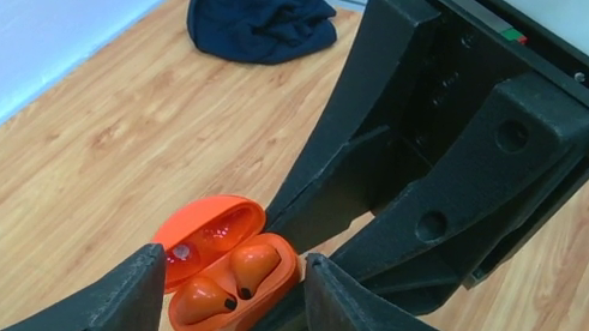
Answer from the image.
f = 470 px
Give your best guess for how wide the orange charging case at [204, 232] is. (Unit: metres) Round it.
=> 0.04 m.
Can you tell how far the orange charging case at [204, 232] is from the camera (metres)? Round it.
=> 0.15 m.
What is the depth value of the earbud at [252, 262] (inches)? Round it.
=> 6 in.
